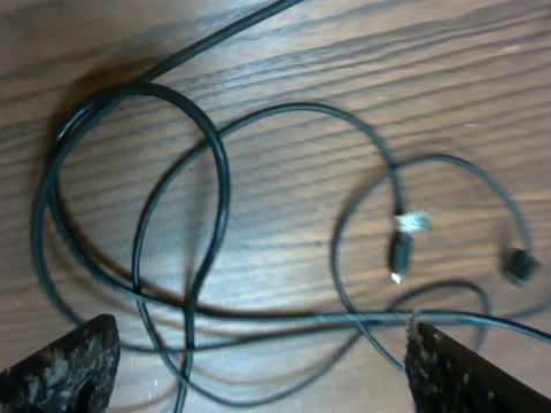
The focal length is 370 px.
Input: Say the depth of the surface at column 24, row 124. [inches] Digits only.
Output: 5.7
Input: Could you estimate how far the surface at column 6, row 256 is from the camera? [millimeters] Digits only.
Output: 163
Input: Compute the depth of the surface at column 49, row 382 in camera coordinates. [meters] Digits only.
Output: 0.066
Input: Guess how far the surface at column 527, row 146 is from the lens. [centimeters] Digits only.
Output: 21.1
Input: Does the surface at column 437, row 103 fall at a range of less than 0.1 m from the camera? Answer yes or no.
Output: no
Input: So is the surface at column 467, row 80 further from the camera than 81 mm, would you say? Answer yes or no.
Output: yes
